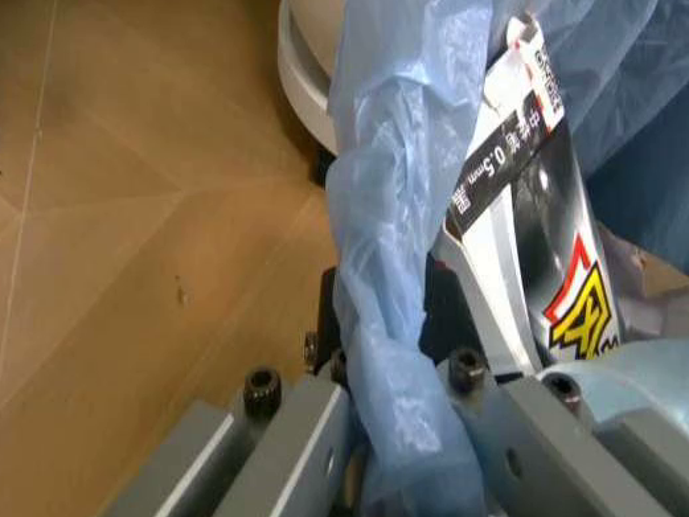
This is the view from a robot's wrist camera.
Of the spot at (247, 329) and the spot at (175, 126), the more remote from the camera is the spot at (175, 126).
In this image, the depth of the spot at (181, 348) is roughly 51.5 centimeters.
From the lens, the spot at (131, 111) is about 65.7 centimeters away.
